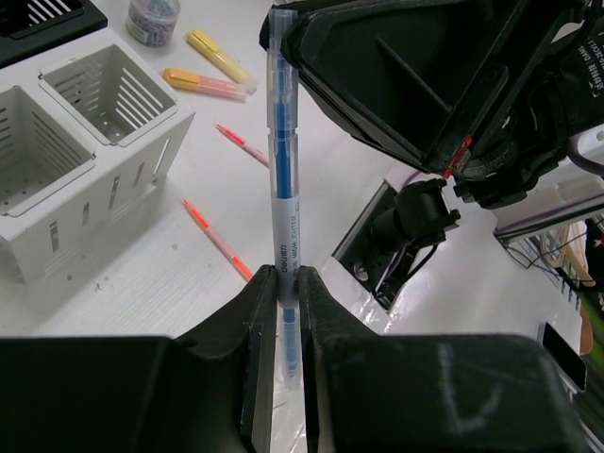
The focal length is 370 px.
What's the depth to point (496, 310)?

28.2 inches

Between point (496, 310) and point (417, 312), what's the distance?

8.9 inches

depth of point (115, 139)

16.4 inches

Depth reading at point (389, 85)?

5.2 inches

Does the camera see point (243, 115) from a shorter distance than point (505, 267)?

yep

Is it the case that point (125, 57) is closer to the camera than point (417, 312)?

yep

